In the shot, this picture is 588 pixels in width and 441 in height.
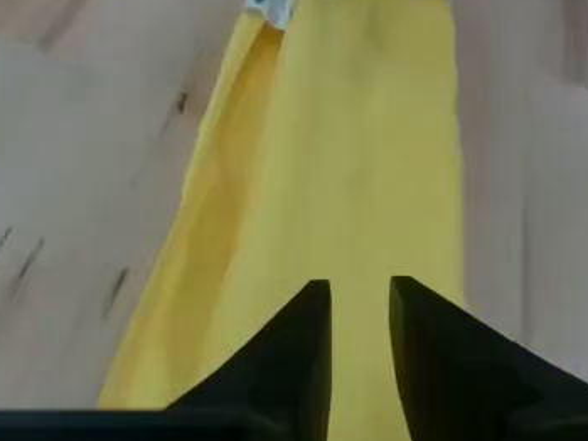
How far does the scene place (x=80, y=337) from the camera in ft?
0.519

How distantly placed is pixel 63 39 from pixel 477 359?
0.199 m

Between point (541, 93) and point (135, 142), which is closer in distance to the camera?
point (135, 142)

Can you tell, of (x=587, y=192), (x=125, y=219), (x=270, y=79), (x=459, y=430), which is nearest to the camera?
(x=459, y=430)

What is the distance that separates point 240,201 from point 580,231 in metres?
0.150

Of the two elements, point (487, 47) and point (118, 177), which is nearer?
point (118, 177)

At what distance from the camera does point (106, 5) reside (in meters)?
0.223

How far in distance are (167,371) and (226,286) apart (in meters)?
0.031

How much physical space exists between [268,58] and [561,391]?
18.5cm

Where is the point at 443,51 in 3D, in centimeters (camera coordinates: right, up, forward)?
(7.3, 8.3, 26.3)

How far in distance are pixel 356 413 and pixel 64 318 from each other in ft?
0.296

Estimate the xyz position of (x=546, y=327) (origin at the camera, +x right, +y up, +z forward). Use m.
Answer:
(0.096, -0.040, 0.204)

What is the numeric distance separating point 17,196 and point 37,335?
4.7 cm

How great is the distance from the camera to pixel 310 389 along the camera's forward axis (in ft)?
0.216

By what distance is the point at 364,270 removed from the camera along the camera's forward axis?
19.1 cm

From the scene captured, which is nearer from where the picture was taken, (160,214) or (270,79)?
(160,214)

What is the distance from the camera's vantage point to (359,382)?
170 millimetres

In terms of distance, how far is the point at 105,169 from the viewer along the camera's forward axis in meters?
0.187

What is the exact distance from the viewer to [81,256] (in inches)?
6.69

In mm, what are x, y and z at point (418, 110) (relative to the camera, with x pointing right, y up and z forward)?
(55, 48, 237)

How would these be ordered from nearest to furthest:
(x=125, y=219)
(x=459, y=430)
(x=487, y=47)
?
(x=459, y=430) < (x=125, y=219) < (x=487, y=47)

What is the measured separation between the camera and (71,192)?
179 millimetres

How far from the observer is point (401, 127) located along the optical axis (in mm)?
230
